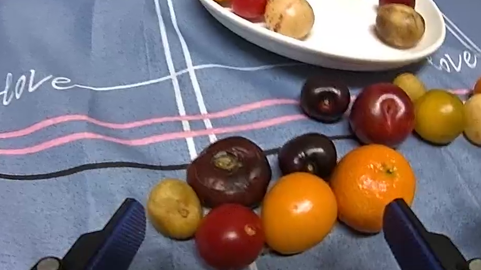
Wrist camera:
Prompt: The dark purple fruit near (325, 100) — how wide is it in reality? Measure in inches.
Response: 1.2 in

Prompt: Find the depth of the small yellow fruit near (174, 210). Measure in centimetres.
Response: 13.3 cm

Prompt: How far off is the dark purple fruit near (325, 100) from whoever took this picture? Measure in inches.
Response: 7.7 in

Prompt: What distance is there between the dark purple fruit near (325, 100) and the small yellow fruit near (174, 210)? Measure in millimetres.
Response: 111 mm

